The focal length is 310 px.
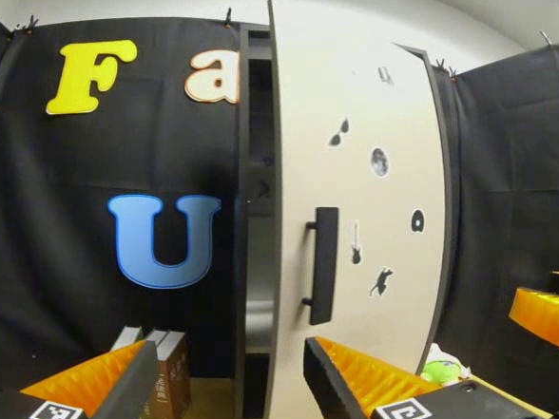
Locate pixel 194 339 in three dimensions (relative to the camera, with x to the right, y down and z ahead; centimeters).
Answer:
(-25.2, 47.2, 85.3)

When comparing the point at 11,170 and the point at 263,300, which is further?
the point at 11,170

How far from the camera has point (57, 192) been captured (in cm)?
71.7

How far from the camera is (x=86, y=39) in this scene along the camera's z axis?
0.730 metres

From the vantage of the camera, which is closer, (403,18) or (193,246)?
(193,246)

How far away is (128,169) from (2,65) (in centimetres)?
67.8

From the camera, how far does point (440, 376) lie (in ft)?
2.160

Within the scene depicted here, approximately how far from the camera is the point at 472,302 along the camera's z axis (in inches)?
39.91

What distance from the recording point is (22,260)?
2.144 feet

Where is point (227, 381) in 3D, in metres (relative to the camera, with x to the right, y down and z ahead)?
(-0.136, 0.616, 0.805)

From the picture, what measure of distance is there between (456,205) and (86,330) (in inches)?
58.56

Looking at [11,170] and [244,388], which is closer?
[244,388]

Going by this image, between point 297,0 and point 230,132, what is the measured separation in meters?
0.765

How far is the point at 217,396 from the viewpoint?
2.312 ft

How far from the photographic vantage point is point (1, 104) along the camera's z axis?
606 mm

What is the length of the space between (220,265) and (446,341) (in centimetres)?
101.6

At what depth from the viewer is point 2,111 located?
2.002ft

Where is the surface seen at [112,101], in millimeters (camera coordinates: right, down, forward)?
(-501, -383, 776)

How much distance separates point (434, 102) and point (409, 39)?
935mm

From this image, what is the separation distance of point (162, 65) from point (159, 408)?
1094 millimetres

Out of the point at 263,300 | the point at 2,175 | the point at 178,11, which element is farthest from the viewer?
the point at 178,11

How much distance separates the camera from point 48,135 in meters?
0.701

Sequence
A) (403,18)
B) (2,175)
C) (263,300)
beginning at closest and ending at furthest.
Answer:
(263,300)
(2,175)
(403,18)
